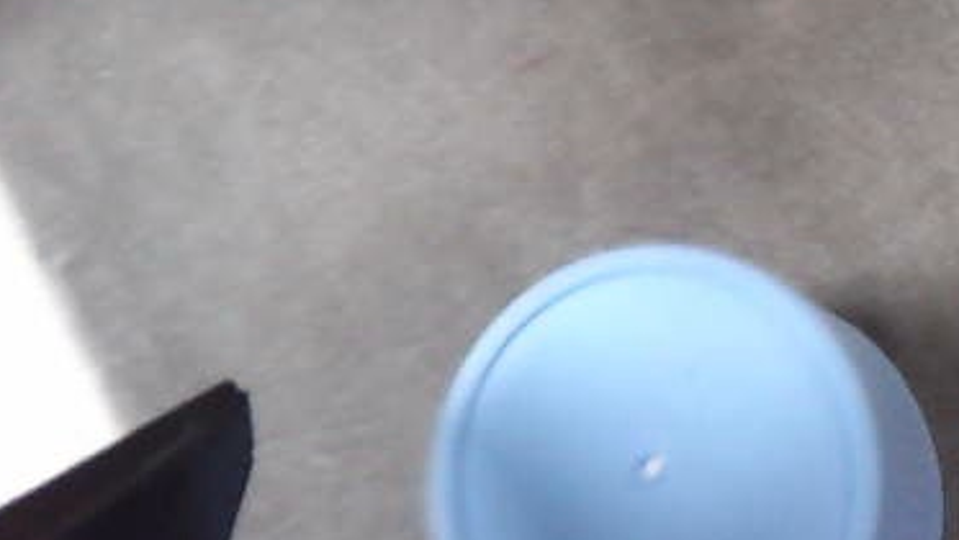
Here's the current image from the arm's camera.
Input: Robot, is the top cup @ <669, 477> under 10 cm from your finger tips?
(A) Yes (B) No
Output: A
